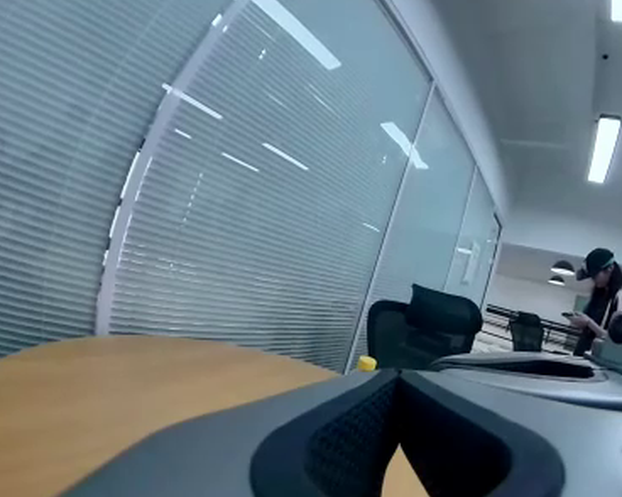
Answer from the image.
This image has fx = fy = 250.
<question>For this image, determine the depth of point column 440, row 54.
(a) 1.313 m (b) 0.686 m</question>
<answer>(a)</answer>
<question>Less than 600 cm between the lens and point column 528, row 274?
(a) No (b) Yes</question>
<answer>(b)</answer>
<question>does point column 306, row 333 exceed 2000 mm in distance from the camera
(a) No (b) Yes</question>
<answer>(a)</answer>
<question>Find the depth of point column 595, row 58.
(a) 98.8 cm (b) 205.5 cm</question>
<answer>(a)</answer>
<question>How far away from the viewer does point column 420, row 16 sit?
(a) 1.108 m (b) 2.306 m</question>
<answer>(a)</answer>
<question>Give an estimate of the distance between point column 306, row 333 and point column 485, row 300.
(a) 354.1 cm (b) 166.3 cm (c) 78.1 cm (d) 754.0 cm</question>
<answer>(a)</answer>
